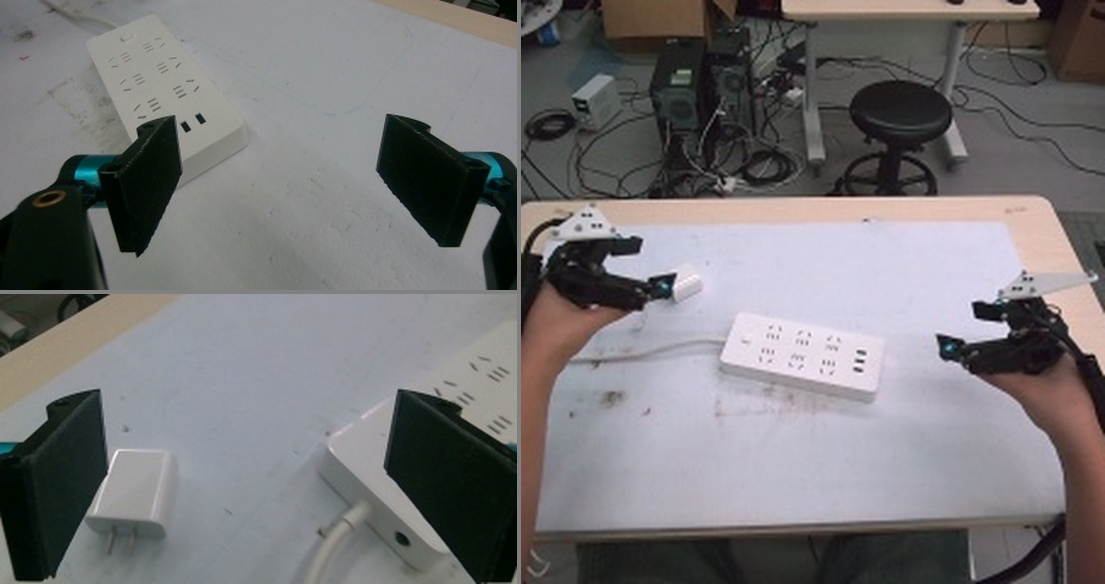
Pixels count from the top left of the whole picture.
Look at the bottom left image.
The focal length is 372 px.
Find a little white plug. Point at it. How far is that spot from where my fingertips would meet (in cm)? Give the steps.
Where the fingertips would meet: pixel (245, 431), depth ≈ 11.4 cm
Little white plug: pixel (133, 491), depth ≈ 22.4 cm
Forward = object depth - fingertip depth = 22.4 - 11.4 = 11.0 cm
Right of the fingertips ≈ -5.8 cm
Down from the fingertips ≈ 4.4 cm
Straight-line distance = √(forward² + right² + down²) = √(11.0² + (-5.8)² + 4.4²) = 13.2 cm
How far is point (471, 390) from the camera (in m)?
0.25
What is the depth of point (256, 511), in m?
0.23
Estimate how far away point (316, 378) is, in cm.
30.7
